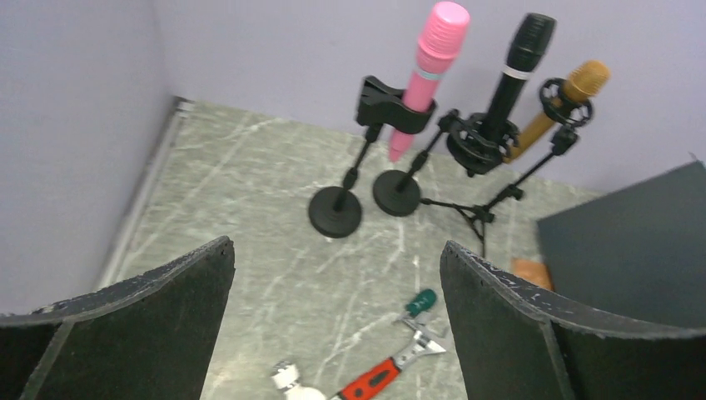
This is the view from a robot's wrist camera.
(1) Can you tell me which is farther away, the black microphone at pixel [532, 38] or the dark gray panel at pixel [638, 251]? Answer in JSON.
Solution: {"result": "dark gray panel"}
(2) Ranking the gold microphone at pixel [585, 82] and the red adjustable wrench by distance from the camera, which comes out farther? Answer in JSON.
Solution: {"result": "red adjustable wrench"}
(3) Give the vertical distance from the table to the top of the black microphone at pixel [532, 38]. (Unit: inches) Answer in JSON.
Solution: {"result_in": 16.7}
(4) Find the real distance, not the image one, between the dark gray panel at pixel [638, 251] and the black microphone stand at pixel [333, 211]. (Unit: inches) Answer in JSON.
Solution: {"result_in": 21.7}
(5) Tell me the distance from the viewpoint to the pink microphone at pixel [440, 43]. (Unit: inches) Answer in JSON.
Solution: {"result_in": 14.1}
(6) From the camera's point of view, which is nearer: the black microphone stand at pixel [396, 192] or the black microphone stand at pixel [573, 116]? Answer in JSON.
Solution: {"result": "black microphone stand at pixel [573, 116]"}
